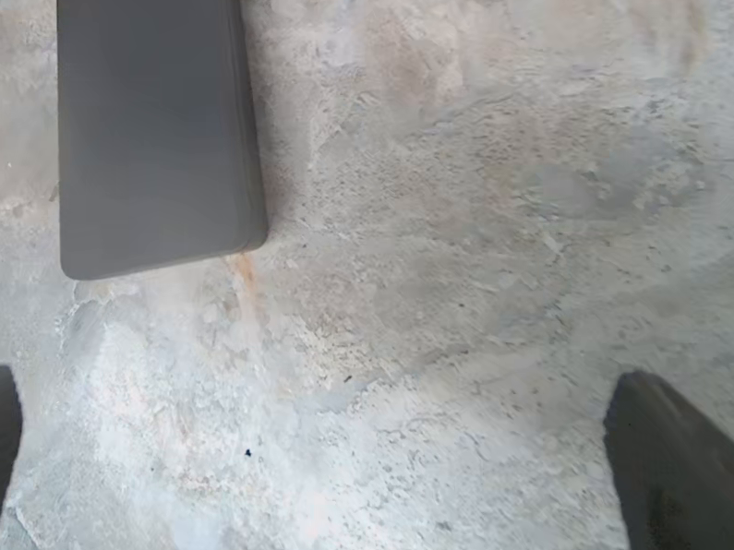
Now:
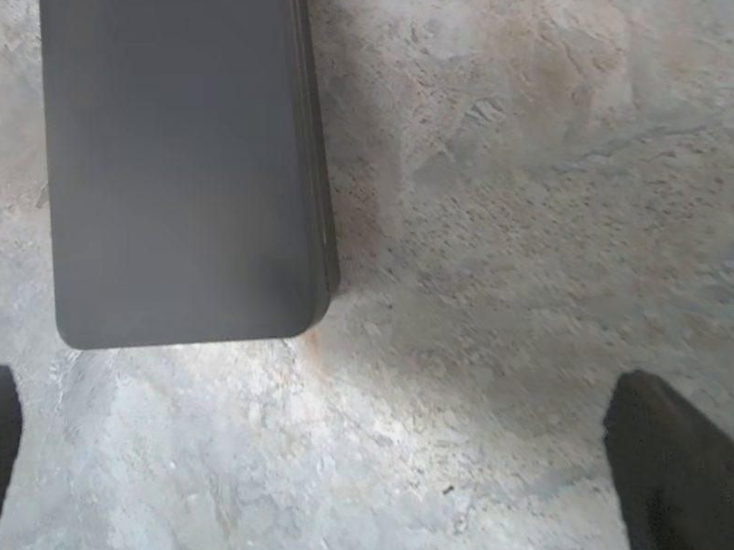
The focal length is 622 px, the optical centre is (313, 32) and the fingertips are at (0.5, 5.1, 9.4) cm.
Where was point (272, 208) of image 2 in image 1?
[214, 165]
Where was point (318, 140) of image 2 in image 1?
[252, 130]
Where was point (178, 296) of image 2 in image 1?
[156, 232]
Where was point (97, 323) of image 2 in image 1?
[90, 263]
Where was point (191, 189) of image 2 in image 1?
[160, 159]
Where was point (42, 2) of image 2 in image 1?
[59, 52]
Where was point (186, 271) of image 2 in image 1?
[155, 217]
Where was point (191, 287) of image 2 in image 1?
[165, 224]
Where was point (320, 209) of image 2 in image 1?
[254, 175]
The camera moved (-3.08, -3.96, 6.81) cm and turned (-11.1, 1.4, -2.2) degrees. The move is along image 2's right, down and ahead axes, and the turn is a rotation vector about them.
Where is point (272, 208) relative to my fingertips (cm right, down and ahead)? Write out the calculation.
In image 1: (214, 165)
Lens distortion: small
Corrected for the turn = (214, 165) rotated by (11.1, -1.4, 2.2) degrees = (198, 39)
Shift in y = 39 - 208 = -169 px
Pixels from centre = 39 - 32 = 7 px
Depth = (focal length · move down - pixels from centre · move ahead) / shift = (622 · (-3.96) - 7 · 6.81) / (-169) = (-2463.12 - 47.67) / (-169) = -2510.79 / (-169) = 14.9 cm
Right of the camera ≈ -1.0 cm
Down from the camera ≈ 3.9 cm
From the fingertips = (right, down, depth) - fingertips = (-1.0, 3.9, 14.9) - (0.5, 5.1, 9.4) = (-1.5, -1.2, 5.5) cm
Between the fingers? no
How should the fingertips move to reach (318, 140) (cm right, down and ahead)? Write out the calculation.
In image 1: (252, 130)
Lens distortion: small
Corrected for the turn = (252, 130) rotated by (11.1, -1.4, 2.2) degrees = (236, 6)
Shift in y = 6 - 140 = -134 px
Pixels from centre = 6 - 32 = -26 px
Depth = (focal length · move down - pixels from centre · move ahead) / shift = (622 · (-3.96) - (-26) · 6.81) / (-134) = (-2463.12 - (-177.06)) / (-134) = -2286.06 / (-134) = 17.1 cm
Right of the camera ≈ 0.1 cm
Down from the camera ≈ 2.8 cm
From the fingertips = (right, down, depth) - fingertips = (0.1, 2.8, 17.1) - (0.5, 5.1, 9.4) = (-0.4, -2.3, 7.7) cm
Between the fingers? no
